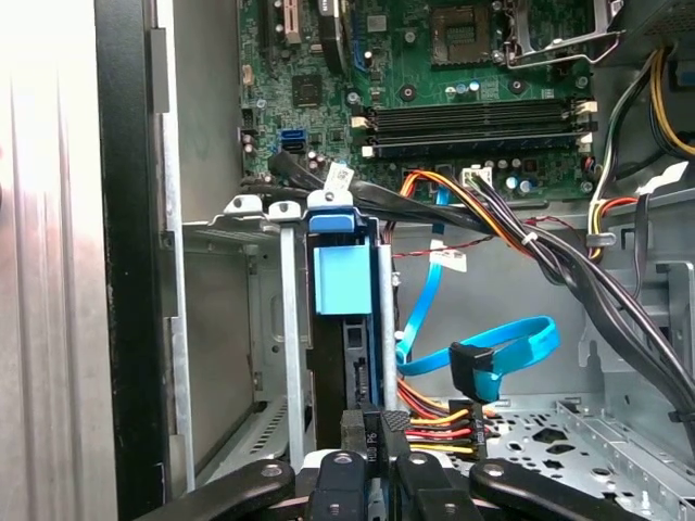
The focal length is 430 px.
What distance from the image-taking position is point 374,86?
30.4 cm

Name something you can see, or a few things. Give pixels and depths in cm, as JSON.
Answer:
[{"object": "disk", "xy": [346, 325], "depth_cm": 17.0}]

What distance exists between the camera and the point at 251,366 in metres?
0.317

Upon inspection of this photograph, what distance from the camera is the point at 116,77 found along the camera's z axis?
0.153 m

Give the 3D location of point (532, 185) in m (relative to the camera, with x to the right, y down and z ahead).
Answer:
(0.128, -0.055, 0.293)

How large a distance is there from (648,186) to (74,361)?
16.38 inches

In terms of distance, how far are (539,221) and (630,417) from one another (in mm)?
137

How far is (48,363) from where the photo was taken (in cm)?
34.4

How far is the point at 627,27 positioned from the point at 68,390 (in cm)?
47.2

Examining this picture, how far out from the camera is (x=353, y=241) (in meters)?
0.171

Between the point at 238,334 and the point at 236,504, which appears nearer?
the point at 236,504

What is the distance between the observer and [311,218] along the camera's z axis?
0.161 metres

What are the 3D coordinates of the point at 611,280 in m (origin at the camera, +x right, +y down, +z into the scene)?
(0.138, 0.008, 0.221)

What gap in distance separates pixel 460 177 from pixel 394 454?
20.7 cm

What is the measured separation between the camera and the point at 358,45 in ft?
0.997

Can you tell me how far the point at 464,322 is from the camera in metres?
0.319

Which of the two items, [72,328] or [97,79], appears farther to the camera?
[72,328]

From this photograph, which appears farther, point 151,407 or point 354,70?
point 354,70
